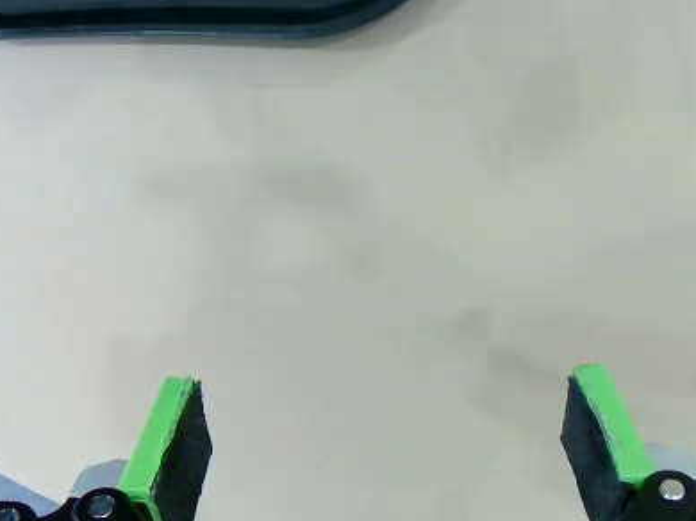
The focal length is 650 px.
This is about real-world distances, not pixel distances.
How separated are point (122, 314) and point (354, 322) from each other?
3.95 inches

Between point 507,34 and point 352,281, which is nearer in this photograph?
point 507,34

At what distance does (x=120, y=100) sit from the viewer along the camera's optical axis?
25.0 cm

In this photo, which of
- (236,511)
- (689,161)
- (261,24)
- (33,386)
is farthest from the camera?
(33,386)

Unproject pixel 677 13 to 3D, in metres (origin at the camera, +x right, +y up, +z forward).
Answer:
(0.111, 0.082, 0.186)

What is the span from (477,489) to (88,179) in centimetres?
19.8

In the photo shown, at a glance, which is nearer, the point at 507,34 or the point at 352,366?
the point at 507,34

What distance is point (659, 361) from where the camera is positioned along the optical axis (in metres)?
0.199

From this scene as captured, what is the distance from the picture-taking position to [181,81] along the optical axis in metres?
0.241

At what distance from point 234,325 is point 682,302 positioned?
161 mm

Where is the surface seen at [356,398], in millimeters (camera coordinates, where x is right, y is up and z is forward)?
(3, -50, 231)

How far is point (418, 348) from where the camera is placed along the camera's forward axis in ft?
0.732

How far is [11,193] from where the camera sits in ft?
0.890

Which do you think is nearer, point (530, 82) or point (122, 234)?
point (530, 82)

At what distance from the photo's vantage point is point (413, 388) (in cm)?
22.5

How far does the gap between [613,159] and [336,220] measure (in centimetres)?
9.7

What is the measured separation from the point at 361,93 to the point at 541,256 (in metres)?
0.084

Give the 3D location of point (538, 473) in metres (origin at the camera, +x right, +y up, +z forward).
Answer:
(0.066, -0.077, 0.215)

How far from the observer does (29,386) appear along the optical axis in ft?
0.915

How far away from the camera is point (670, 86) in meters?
0.190

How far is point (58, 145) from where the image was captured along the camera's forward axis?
0.261 meters

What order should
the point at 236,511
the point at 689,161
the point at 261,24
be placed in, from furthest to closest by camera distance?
the point at 236,511, the point at 261,24, the point at 689,161

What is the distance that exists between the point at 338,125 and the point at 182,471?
0.454 ft
